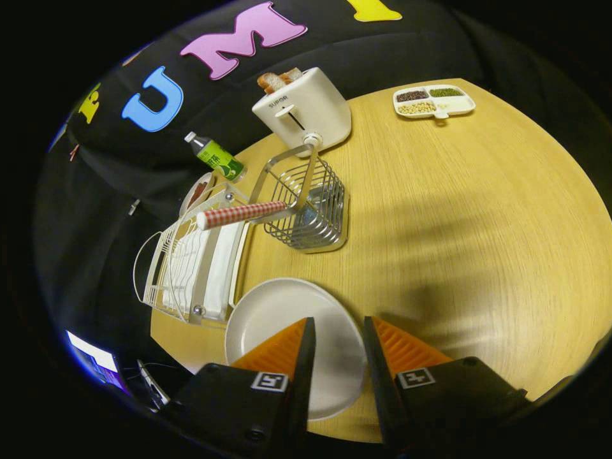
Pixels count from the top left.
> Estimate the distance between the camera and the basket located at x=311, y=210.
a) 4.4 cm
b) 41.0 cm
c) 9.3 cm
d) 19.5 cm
d) 19.5 cm
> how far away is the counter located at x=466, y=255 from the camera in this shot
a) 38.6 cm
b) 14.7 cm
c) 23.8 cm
b) 14.7 cm
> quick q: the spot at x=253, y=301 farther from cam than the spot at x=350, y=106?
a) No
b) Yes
a) No
